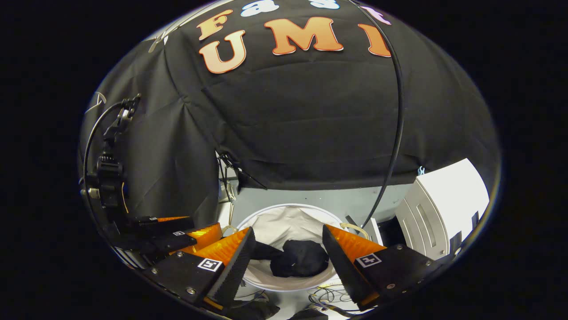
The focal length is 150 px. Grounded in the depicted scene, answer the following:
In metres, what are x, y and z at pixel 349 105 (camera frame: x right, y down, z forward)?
(0.358, -0.366, 0.675)

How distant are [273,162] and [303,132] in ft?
1.217

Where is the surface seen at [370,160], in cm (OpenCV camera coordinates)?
(63.6, -2.2, 91.7)

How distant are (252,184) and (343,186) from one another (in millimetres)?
831

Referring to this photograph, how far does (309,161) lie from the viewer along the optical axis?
39.31 inches

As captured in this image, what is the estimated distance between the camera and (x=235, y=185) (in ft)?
4.304

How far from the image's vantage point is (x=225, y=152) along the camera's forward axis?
42.58 inches

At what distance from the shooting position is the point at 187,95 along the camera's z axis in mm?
699

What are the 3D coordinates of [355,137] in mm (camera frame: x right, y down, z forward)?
(448, -185, 807)

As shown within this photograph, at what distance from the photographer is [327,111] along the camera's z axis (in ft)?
2.389

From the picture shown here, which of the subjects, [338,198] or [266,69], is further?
[338,198]

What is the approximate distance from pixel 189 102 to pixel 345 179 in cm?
137.8

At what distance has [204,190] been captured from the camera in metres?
0.976

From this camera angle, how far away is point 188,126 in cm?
79.5

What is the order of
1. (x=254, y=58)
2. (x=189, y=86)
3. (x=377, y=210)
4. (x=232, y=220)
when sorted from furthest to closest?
(x=232, y=220) > (x=377, y=210) > (x=189, y=86) > (x=254, y=58)

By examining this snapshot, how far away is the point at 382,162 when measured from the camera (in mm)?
905

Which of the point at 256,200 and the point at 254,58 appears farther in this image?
the point at 256,200

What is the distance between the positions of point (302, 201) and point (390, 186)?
867mm

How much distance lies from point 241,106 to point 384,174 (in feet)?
4.048

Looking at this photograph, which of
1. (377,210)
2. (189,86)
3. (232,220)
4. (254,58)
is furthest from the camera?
(232,220)

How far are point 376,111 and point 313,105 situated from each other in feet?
1.267

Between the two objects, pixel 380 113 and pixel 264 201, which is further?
pixel 264 201

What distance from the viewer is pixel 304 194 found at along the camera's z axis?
3.979 ft
